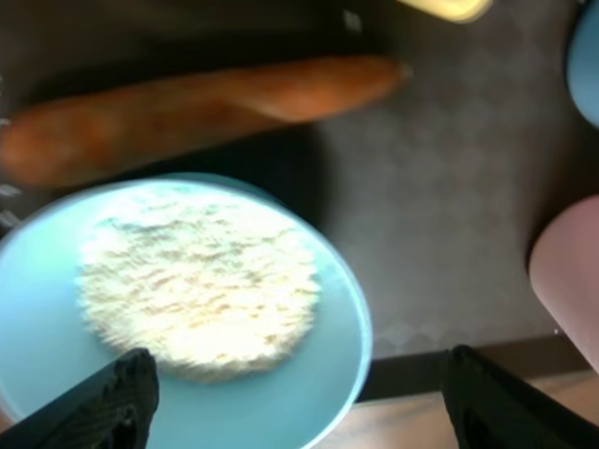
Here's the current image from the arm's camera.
Question: If a robot asked for the item further left, in the camera's view, chose wrongly, which did it take, the carrot at (81, 137) or the light blue cup at (272, 410)?
Answer: the light blue cup

Question: Is this statement true or false: the light blue cup at (272, 410) is not to the right of the carrot at (81, 137)?
Answer: false

